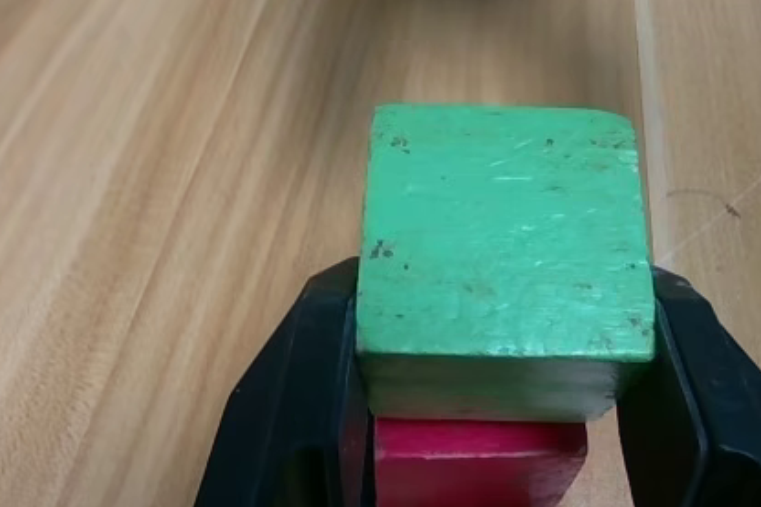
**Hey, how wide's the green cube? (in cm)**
3.7

